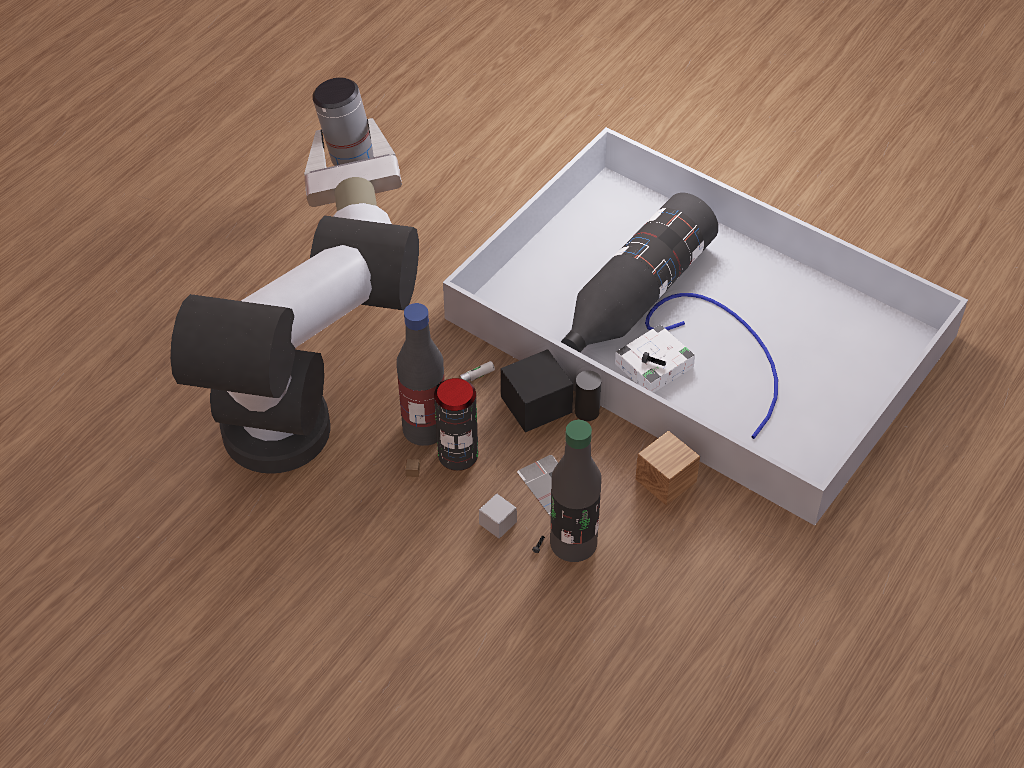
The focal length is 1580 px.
the bottle @ (575, 497) depth estimate:
1.88 m
camera proximity the block @ (667, 467) vs the spot at pixel (944, 254):
the block @ (667, 467)
the can @ (343, 120) z-depth:
2.21 m
3D dist the bottle @ (575, 497) to the can @ (343, 120):
0.68 m
